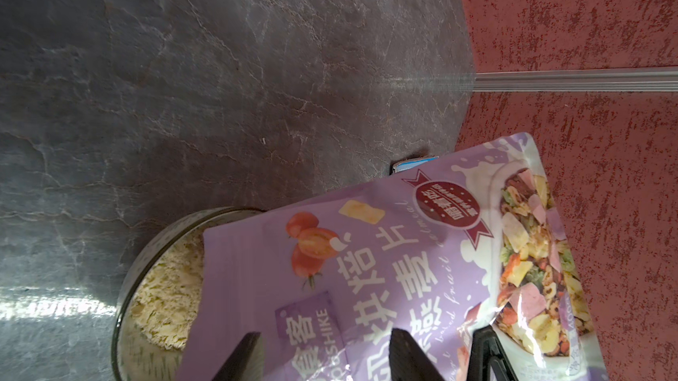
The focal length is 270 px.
Distance from the fingertips to the bowl at pixel 145,365: 5 in.
